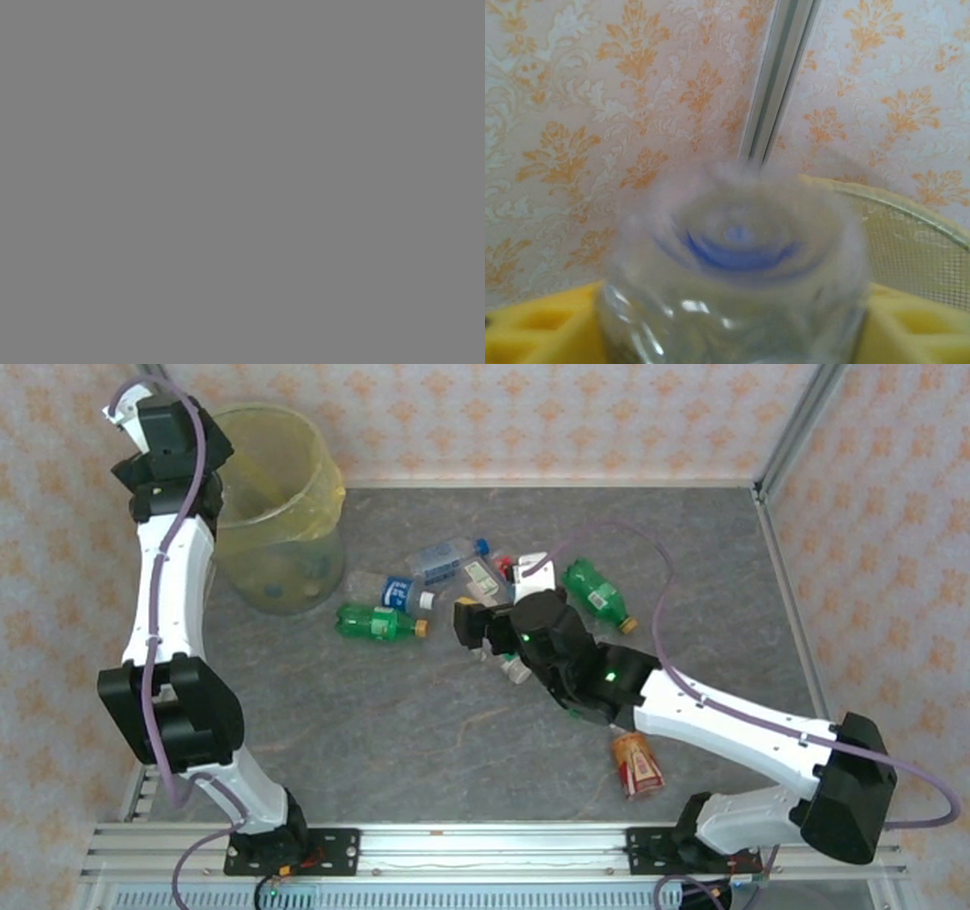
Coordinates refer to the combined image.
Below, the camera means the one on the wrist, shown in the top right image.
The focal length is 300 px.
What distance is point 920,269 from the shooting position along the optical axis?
0.22 meters

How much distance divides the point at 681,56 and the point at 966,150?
285 mm

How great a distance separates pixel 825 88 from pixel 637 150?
229 mm

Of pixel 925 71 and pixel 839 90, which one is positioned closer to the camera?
pixel 925 71

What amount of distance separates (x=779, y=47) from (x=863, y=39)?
0.08 m

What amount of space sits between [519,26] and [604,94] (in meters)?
0.06

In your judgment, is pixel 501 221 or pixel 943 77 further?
pixel 943 77

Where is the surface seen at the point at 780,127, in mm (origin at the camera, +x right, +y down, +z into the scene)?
(78, -77, 414)

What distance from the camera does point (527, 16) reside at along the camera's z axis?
0.14 meters

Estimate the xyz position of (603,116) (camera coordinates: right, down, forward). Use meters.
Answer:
(-0.086, -0.047, 0.211)

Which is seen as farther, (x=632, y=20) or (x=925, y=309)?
(x=632, y=20)

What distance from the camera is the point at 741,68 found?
1.040 feet

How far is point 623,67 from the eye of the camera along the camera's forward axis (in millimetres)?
201

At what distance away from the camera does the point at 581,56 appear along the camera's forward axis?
0.17 metres

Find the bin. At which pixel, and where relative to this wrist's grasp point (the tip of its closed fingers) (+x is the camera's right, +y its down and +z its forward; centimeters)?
[917,251], offset (13.9, 1.5, 12.0)

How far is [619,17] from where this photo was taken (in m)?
0.18

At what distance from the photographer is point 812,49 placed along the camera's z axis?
1.094 feet

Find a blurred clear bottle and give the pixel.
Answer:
(735,296)

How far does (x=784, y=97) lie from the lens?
377mm
